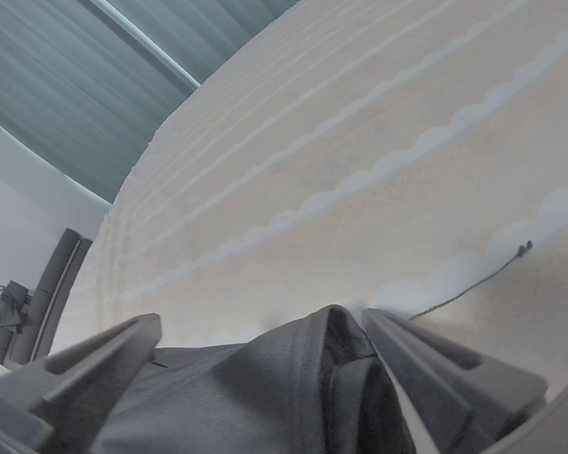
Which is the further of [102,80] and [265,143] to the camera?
[102,80]

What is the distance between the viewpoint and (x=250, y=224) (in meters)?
0.19

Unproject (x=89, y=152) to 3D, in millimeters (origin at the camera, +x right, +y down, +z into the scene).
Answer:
(-1625, -593, 1480)

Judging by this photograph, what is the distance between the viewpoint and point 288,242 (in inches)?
6.17

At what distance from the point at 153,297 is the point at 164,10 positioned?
5.020 feet

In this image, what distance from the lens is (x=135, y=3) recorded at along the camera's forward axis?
78.0 cm

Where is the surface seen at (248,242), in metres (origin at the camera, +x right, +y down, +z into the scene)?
(-0.028, 0.012, 0.181)

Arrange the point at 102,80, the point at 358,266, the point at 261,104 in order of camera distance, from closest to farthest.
the point at 358,266 → the point at 261,104 → the point at 102,80

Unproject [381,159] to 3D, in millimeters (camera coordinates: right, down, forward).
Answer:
(63, -41, 141)

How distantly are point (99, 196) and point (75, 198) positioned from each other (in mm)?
259

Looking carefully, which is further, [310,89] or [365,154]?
[310,89]

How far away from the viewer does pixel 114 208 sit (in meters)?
0.69

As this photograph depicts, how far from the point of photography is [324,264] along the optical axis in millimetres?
133

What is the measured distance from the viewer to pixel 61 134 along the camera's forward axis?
4.208ft

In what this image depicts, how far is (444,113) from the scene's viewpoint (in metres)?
0.12

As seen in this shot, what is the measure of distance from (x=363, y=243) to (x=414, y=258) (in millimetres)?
28

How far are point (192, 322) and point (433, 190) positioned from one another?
0.616ft

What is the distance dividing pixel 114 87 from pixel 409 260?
184.5 cm

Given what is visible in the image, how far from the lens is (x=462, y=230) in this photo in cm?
9.5

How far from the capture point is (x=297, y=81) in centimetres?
27.9

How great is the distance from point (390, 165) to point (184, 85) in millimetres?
1576

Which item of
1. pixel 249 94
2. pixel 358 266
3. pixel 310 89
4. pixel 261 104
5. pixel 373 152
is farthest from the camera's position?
pixel 249 94

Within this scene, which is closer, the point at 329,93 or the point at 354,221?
the point at 354,221
